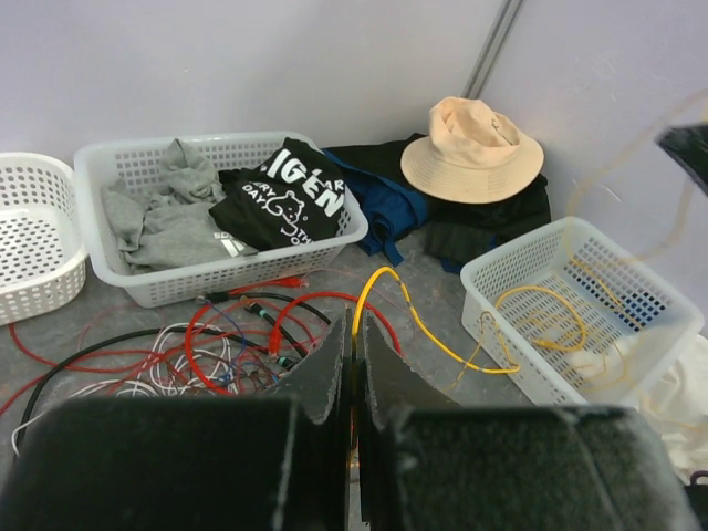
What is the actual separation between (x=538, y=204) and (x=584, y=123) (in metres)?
0.160

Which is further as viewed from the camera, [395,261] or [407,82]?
[407,82]

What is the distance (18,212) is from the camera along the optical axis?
60.0cm

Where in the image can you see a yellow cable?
(382, 270)

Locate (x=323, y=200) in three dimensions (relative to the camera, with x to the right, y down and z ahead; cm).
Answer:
(-5.2, -9.4, 61.5)

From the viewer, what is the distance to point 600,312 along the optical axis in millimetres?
764

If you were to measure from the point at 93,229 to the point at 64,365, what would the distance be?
0.517ft

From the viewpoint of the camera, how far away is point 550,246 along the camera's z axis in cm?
76.4

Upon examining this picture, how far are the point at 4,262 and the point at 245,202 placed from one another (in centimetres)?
31.9

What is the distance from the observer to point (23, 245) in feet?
1.885

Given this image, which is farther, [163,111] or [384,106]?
[384,106]

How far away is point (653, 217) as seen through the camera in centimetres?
70.3

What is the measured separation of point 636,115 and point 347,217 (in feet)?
1.616

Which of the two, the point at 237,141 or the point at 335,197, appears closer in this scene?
the point at 335,197

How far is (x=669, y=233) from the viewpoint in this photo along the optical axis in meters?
0.688

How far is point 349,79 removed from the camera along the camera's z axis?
757mm

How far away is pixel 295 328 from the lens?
60.0 cm

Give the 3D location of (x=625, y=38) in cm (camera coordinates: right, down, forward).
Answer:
(41.7, -36.0, 67.3)
